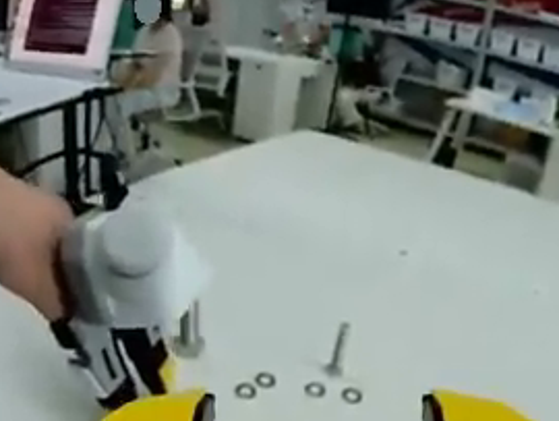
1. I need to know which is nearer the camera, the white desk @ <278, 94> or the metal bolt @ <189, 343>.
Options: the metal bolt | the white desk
the metal bolt
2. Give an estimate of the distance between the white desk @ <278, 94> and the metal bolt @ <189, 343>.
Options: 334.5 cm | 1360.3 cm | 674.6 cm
334.5 cm
